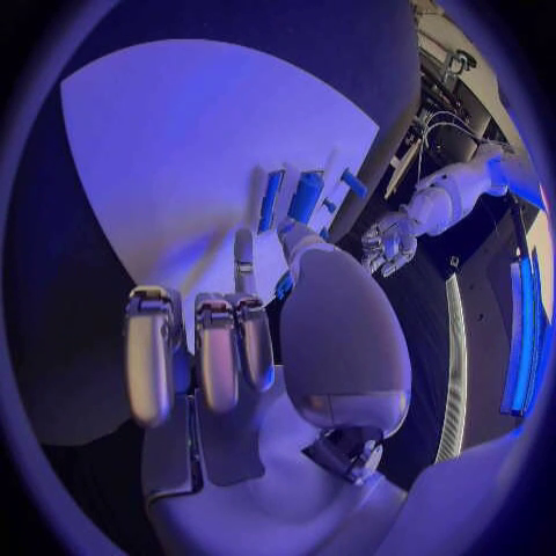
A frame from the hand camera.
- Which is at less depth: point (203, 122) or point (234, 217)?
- point (203, 122)
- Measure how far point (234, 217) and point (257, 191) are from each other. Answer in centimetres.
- approximately 2.7 centimetres
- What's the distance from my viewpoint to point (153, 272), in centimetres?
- approximately 10.0 centimetres
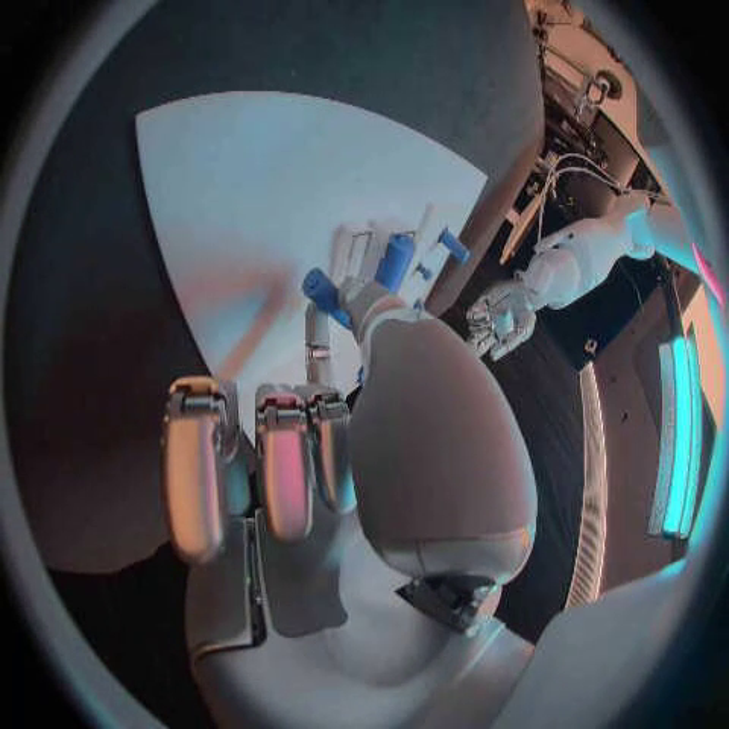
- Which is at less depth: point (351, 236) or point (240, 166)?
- point (240, 166)
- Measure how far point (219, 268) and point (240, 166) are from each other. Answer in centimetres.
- approximately 4.4 centimetres
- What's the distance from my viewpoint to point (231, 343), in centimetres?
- approximately 12.9 centimetres
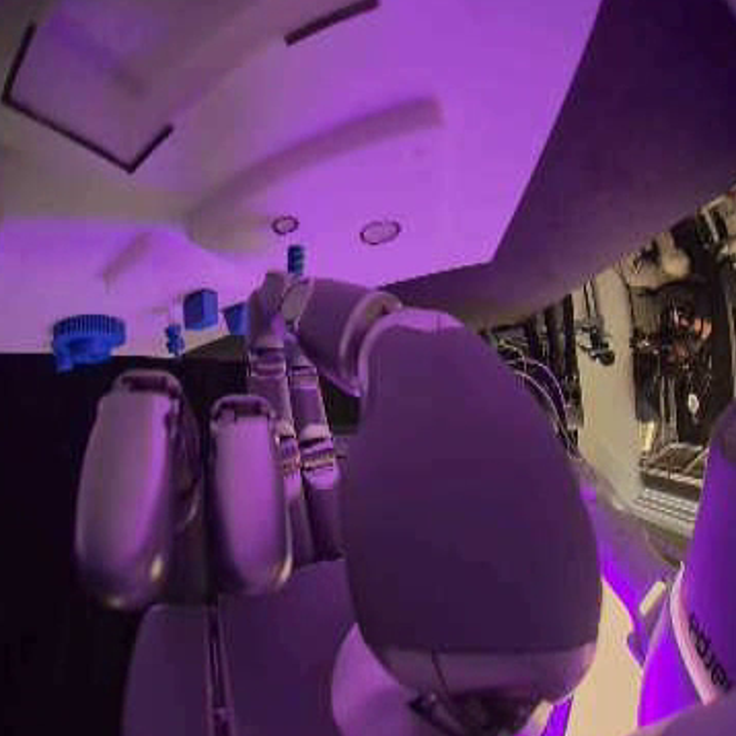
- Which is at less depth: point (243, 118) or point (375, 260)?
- point (243, 118)
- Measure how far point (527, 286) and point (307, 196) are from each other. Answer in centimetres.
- approximately 32.9 centimetres
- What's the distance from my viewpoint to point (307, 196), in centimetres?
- approximately 10.6 centimetres
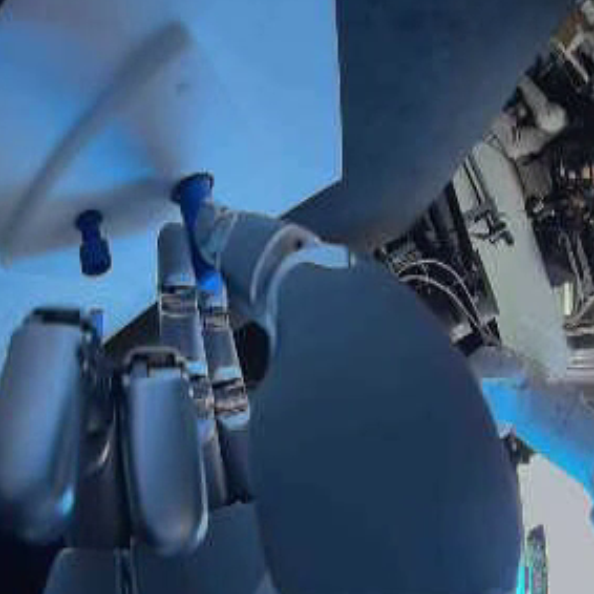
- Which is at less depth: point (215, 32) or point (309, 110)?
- point (215, 32)
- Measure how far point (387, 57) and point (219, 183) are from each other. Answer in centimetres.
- approximately 10.4 centimetres
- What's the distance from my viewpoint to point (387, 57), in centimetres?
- approximately 12.9 centimetres
